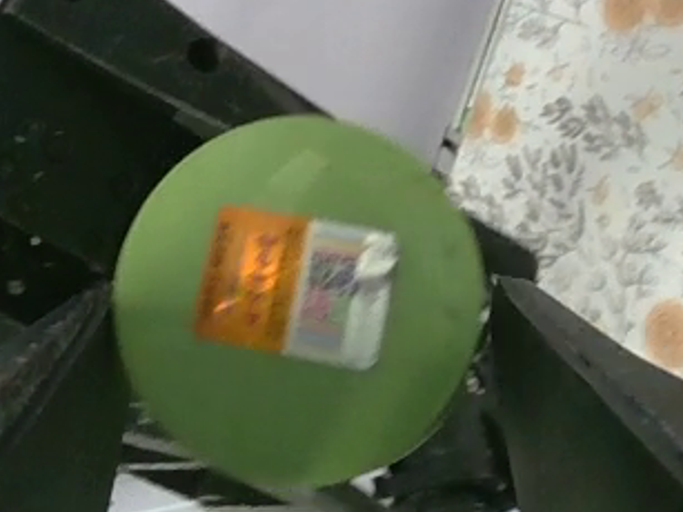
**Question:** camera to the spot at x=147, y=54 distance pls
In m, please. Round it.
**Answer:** 0.20m

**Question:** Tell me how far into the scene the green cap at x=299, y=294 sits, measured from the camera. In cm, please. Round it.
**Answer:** 13cm

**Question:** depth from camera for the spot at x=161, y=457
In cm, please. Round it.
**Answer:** 21cm

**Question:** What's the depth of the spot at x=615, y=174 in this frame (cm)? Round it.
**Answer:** 63cm

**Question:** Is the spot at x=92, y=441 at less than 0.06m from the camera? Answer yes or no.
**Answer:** No

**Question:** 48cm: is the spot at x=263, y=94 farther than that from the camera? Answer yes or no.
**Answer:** No

